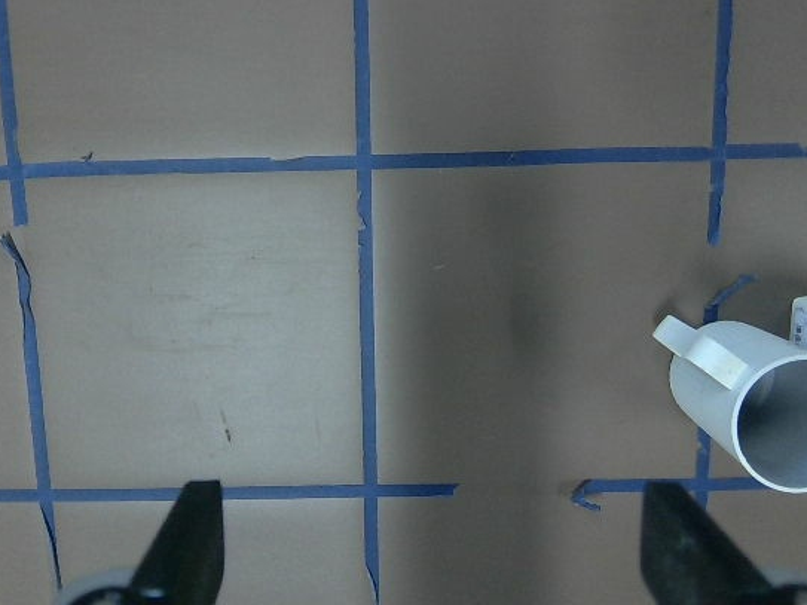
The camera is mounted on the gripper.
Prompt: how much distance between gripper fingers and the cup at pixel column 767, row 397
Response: 41.4 cm

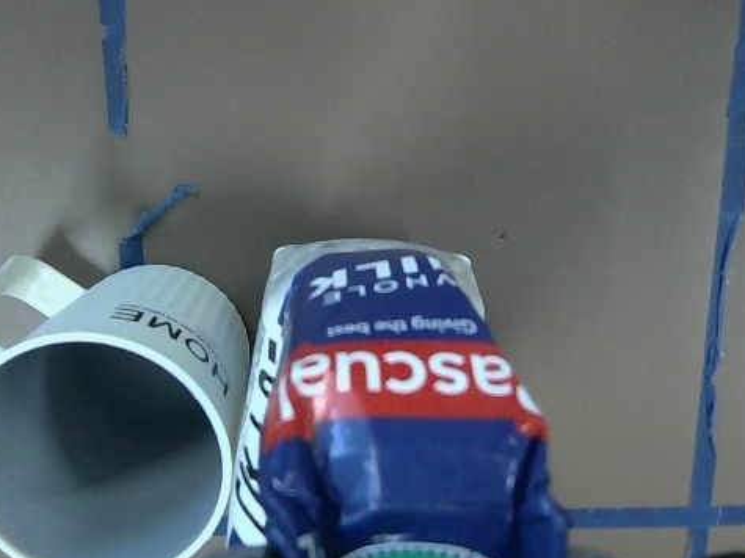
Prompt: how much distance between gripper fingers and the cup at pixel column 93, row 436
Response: 16.0 cm

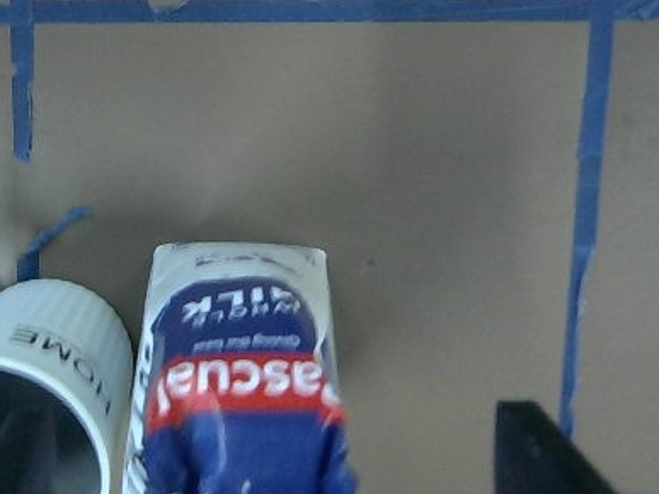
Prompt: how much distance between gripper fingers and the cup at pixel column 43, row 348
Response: 14.1 cm

